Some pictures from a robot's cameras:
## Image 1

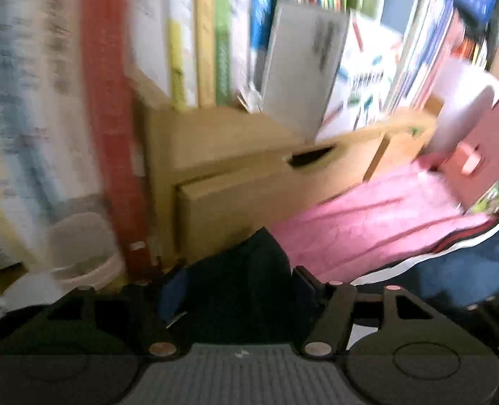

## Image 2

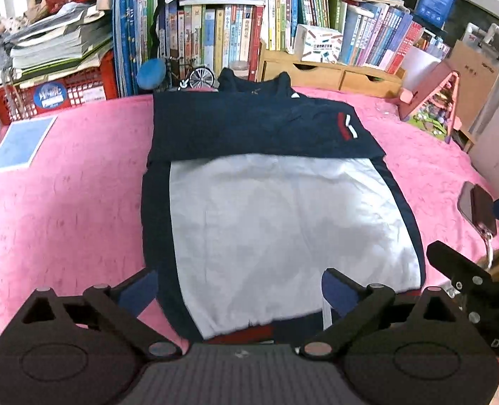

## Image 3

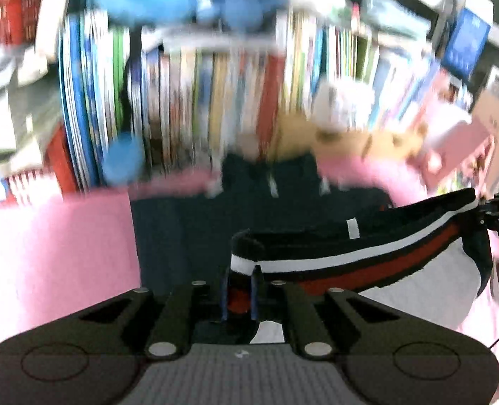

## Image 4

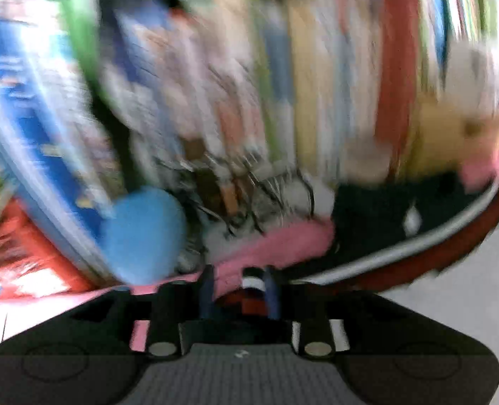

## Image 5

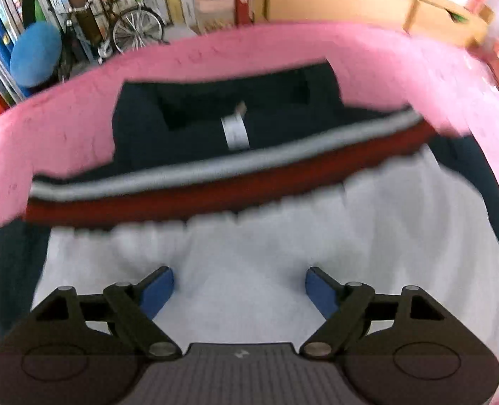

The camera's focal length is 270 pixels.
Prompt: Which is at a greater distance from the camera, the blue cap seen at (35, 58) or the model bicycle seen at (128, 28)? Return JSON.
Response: {"answer": "model bicycle"}

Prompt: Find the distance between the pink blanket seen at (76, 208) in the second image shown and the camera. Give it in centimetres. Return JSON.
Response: {"answer_cm": 35.7}

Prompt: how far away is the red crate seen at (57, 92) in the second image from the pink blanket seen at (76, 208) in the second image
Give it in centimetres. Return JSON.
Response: {"answer_cm": 35.2}

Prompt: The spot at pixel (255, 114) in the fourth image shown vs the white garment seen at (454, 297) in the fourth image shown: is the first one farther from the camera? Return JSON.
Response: {"answer": true}

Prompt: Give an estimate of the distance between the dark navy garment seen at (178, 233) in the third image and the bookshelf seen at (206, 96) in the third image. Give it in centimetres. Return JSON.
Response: {"answer_cm": 24.1}

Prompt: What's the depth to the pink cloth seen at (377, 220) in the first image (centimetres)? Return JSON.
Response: {"answer_cm": 24.2}

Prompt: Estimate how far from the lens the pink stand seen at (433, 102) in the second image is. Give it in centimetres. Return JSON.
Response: {"answer_cm": 57.8}

